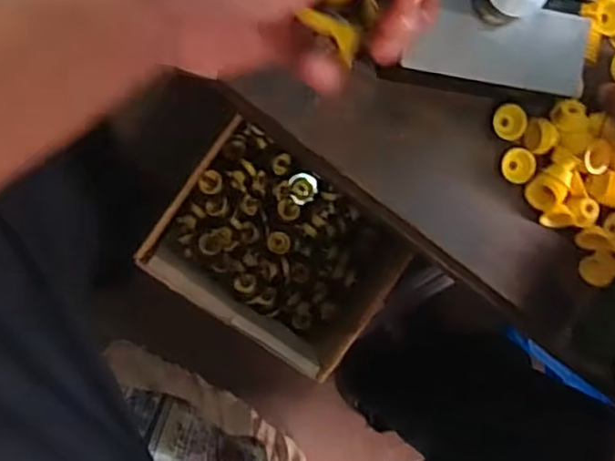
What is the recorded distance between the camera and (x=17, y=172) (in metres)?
0.269

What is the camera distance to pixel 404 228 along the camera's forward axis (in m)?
0.479

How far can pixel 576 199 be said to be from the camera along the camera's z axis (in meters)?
0.477

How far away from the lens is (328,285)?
29.26 inches

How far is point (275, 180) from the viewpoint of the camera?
0.724 meters

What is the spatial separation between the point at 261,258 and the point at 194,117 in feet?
0.741

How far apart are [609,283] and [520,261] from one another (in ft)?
0.225

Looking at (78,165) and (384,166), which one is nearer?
(78,165)

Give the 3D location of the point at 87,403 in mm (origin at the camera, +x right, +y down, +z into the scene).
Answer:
(-134, 105, 398)

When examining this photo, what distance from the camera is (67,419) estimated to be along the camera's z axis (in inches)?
15.33

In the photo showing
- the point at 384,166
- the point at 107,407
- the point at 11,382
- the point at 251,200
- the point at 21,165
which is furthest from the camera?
the point at 251,200

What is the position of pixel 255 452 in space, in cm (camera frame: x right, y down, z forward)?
(-5.0, 21.4, 63.3)

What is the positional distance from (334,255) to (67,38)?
534 millimetres

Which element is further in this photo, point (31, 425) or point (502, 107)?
point (502, 107)

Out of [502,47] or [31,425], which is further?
[502,47]

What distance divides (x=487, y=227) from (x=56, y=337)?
297mm

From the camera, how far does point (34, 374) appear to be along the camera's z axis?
0.378 m

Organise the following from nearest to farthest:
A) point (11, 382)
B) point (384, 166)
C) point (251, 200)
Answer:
1. point (11, 382)
2. point (384, 166)
3. point (251, 200)

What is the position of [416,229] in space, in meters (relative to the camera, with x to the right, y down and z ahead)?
(0.079, -0.001, 0.473)

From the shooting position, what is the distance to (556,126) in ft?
1.523

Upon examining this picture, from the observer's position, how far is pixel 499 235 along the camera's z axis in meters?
0.474

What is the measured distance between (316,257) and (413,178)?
0.302 metres

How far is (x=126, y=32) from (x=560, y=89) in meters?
0.298
